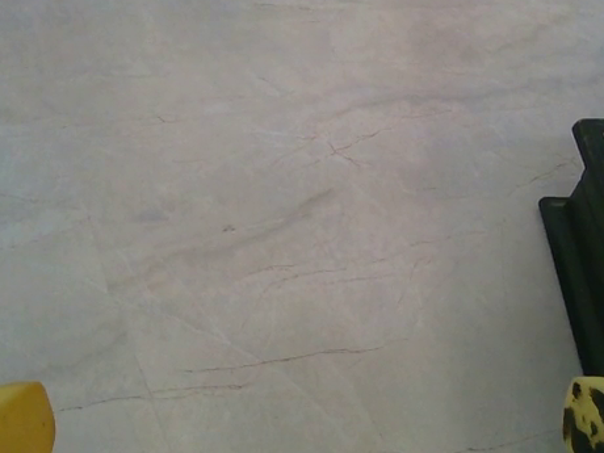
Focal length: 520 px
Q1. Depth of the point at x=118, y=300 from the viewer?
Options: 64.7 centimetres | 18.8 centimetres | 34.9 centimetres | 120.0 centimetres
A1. 18.8 centimetres

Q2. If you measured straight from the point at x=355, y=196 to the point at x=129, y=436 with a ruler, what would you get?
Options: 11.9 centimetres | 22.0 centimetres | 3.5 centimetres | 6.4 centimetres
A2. 11.9 centimetres

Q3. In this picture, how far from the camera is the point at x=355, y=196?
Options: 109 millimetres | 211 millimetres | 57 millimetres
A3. 211 millimetres

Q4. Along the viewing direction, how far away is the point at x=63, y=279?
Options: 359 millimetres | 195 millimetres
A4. 195 millimetres

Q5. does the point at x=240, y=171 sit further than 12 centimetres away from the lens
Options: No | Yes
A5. Yes

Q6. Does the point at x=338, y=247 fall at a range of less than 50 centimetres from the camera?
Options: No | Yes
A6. Yes

